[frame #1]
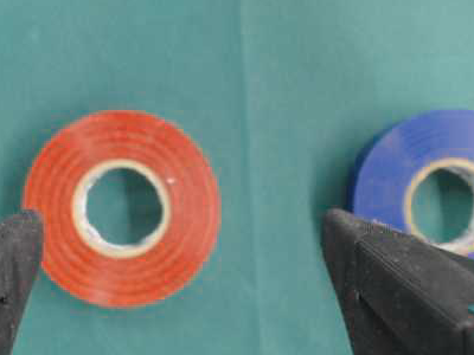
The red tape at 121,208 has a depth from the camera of 30 centimeters.
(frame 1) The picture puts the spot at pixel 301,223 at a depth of 31 centimeters.
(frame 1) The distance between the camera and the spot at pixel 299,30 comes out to 31 centimeters.
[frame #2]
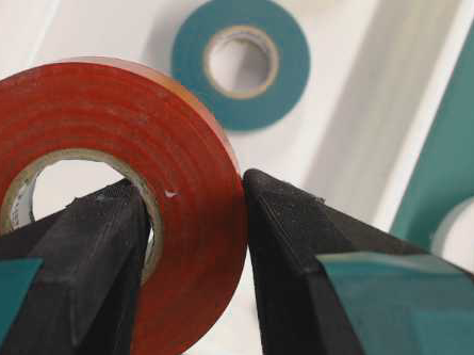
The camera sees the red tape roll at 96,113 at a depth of 14 centimeters.
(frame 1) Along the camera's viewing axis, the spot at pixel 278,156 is 31 centimeters out.
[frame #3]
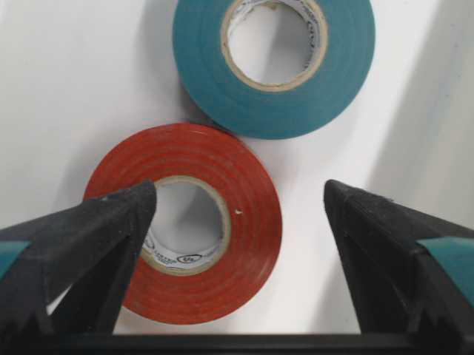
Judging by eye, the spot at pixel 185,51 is 16 centimeters from the camera.
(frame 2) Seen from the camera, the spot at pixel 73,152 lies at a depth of 14 centimeters.
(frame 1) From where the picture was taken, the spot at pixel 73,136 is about 28 centimeters away.
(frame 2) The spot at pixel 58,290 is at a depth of 9 centimeters.
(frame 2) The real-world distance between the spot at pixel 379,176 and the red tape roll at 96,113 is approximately 22 centimeters.
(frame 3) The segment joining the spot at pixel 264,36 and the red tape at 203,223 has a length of 8 centimeters.
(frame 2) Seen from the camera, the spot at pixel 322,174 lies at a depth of 36 centimeters.
